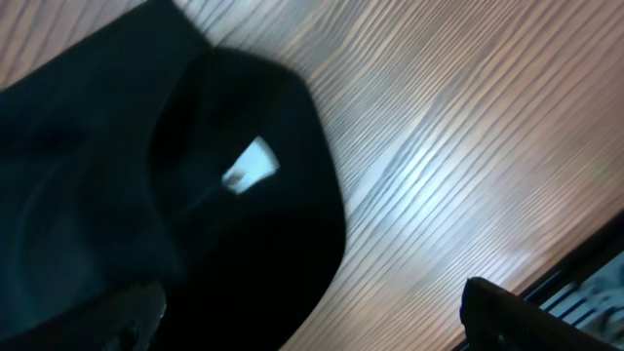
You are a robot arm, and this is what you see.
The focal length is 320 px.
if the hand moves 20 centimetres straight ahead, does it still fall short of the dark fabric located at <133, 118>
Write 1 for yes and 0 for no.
0
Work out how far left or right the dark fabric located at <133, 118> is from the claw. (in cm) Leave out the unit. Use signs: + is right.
-10.6
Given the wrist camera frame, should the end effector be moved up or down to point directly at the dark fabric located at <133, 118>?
up
